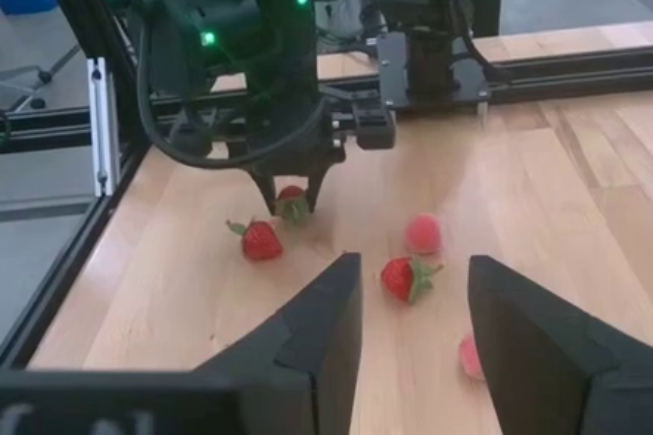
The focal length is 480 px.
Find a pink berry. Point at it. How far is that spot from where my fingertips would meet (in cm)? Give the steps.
Where the fingertips would meet: at (418, 293), depth ~ 10.9 cm
Pink berry: at (423, 233), depth ~ 39.7 cm
Ahead = object depth - fingertip depth = 39.7 - 10.9 = 28.8 cm
Right of the fingertips ~ 3.2 cm
Down from the fingertips ~ 0.0 cm
Distance = sqrt(ahead**2 + right**2 + down**2) = sqrt(28.8**2 + 3.2**2 + 0.0**2) = 29.0 cm
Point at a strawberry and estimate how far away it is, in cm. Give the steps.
Position in the image: (407, 275)
Opposite edges: (397, 298), (417, 259)
Size in pixels = sqrt((417 - 397)**2 + (298 - 259)**2) = 44 px
True size ~ 3.4 cm
Depth = focal length * true size / size in pixels = 480 * 3.4 / 44 = 37.1 cm
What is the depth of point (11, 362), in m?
0.355
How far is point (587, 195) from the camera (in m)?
0.439
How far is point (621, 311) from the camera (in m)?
0.344
